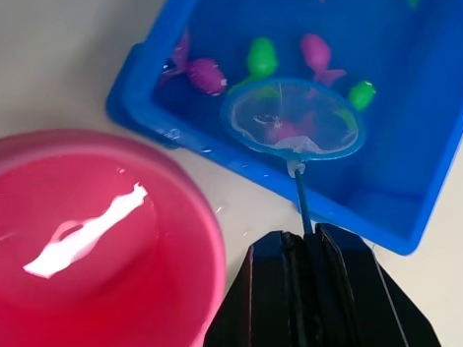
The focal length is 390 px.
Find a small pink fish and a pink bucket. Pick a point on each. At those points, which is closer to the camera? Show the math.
Small pink fish: pixel (315, 50), depth ≈ 24.5 cm
Pink bucket: pixel (95, 256), depth ≈ 20.5 cm
Comparison: 20.5 < 24.5
Closer to the camera: pink bucket
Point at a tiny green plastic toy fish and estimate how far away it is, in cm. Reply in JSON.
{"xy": [261, 59], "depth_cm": 22.0}
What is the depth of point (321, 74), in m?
0.257
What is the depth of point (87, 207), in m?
0.199
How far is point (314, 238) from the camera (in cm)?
8.2
